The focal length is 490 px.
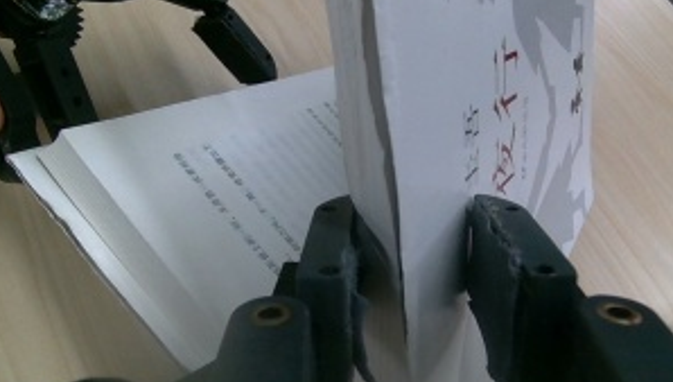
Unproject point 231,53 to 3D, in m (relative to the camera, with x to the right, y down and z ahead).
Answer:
(-0.051, -0.068, 0.248)

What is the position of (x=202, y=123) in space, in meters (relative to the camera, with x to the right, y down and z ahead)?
(-0.053, -0.027, 0.202)

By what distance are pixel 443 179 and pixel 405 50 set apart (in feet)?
0.09

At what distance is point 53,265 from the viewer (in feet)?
0.72

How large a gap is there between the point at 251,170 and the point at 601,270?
21.1 centimetres

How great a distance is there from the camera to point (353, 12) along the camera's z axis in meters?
0.08

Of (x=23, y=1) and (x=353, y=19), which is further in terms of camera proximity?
(x=23, y=1)

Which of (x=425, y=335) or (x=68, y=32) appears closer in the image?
(x=425, y=335)

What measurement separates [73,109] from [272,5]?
16.9 cm

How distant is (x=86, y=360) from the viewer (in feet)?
0.68

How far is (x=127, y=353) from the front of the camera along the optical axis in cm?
21.0

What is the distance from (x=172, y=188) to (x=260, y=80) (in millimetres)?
96

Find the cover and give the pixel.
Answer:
[473, 84]

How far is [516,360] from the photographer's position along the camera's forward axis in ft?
0.25

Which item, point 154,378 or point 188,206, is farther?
point 154,378

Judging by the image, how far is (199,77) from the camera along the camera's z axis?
281 millimetres

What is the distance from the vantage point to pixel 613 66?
35.9cm

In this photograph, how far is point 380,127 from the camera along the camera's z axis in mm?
81
